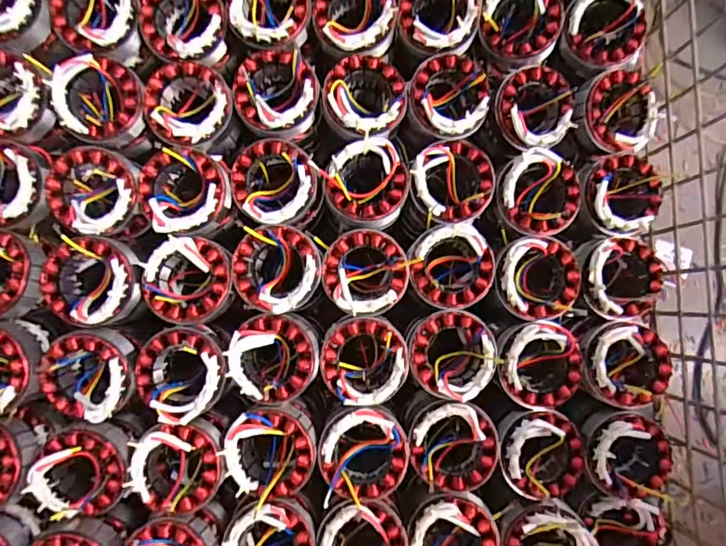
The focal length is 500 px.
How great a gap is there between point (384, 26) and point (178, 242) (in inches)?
11.86

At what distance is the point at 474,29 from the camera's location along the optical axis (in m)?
0.533

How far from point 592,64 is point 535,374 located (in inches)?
13.45

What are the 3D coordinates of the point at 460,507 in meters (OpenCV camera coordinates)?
(0.095, 0.228, 0.489)

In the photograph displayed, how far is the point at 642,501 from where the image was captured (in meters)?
0.523

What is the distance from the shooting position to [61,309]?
1.590 feet

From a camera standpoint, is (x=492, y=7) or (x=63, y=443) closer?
(x=63, y=443)

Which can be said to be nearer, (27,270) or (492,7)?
(27,270)

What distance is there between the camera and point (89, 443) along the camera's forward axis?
1.544ft

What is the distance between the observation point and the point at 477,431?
0.479 metres

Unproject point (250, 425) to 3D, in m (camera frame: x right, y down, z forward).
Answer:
(-0.108, 0.146, 0.481)

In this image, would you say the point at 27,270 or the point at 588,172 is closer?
the point at 27,270

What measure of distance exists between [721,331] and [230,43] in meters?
0.958

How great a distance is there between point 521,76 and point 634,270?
0.249 meters

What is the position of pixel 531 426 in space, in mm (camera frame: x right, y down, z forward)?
(165, 151, 492)

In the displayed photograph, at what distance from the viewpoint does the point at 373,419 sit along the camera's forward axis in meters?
0.486

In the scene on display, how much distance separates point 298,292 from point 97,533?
29.3cm

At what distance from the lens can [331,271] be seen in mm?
510

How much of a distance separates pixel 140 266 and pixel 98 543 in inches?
10.15

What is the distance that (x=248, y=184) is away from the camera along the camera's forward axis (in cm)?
52.2

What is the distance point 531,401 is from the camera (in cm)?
50.7
